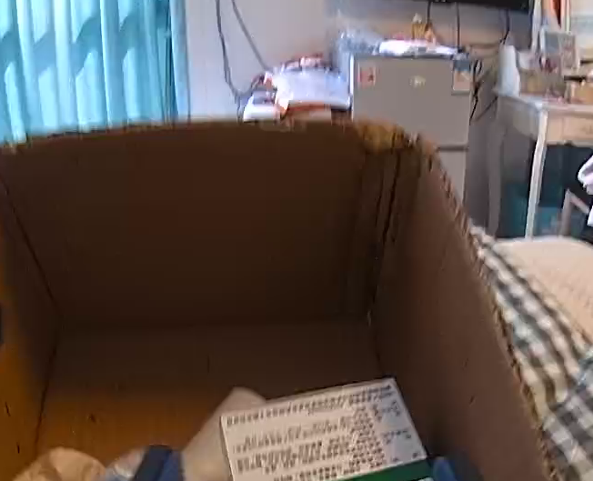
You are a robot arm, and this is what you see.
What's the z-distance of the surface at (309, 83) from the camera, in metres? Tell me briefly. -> About 1.76 meters.
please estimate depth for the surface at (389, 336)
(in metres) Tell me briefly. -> Somewhere near 0.32 meters.
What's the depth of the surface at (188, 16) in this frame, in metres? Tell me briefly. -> Roughly 1.93 meters.
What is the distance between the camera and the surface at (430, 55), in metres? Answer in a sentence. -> Its depth is about 1.69 meters.
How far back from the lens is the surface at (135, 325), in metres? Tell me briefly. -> 0.34 meters from the camera.
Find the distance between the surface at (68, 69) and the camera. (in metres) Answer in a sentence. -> Its depth is about 2.00 meters.
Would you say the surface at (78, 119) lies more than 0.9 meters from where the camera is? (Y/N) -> Y
